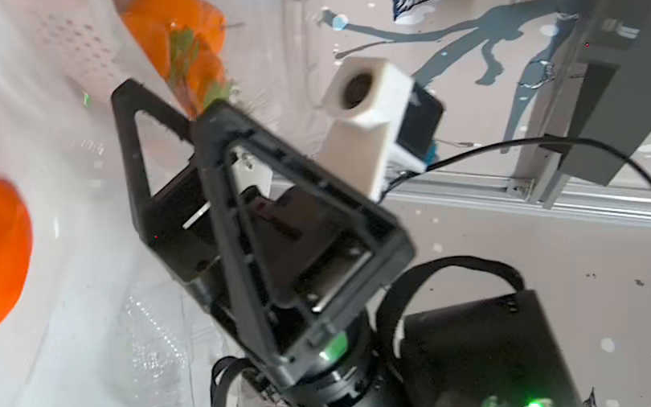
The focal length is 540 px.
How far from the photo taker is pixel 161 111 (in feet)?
0.847

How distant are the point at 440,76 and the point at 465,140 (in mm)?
174

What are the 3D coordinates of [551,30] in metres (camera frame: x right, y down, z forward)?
(0.228, -0.177, 0.650)

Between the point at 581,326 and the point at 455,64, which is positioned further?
the point at 581,326

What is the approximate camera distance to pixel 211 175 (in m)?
0.174

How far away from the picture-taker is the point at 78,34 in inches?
10.37

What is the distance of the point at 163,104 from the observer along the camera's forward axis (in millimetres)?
258

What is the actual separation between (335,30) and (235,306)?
53.6cm

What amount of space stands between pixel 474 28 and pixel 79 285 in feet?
1.631

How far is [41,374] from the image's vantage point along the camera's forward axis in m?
0.366

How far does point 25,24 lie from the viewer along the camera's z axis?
11.24 inches

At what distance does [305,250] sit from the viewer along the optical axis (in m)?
0.200

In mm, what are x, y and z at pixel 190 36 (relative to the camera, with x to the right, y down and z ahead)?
(-101, -119, 396)

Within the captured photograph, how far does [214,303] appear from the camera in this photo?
9.85 inches

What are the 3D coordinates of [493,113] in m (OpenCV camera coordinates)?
(0.214, -0.120, 0.823)

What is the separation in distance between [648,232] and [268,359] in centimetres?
90.9

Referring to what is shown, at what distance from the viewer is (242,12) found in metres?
0.554

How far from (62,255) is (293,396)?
0.208 meters

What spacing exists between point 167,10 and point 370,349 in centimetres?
25.0
